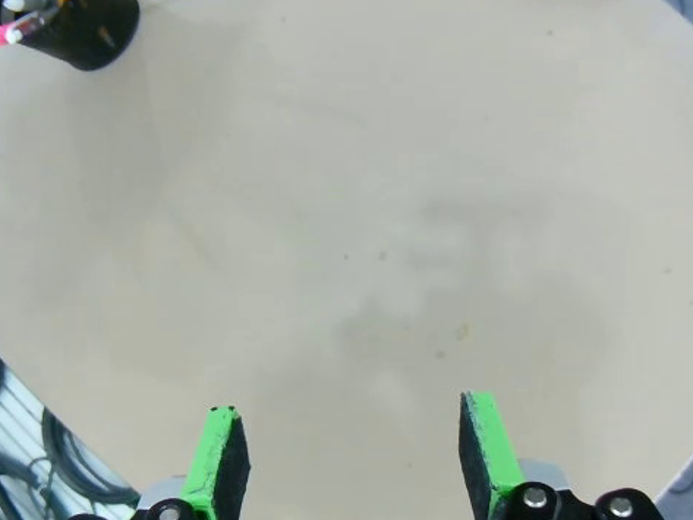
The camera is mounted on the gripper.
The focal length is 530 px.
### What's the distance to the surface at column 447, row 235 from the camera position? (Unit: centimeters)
Approximately 37 cm

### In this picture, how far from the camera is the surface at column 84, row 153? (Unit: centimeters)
Approximately 40 cm

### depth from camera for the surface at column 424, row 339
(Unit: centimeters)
Approximately 37 cm

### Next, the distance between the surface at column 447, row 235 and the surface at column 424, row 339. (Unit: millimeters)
Approximately 76 mm

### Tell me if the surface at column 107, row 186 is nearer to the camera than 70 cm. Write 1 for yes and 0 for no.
1

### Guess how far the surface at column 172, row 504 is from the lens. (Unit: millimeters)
Approximately 93 mm

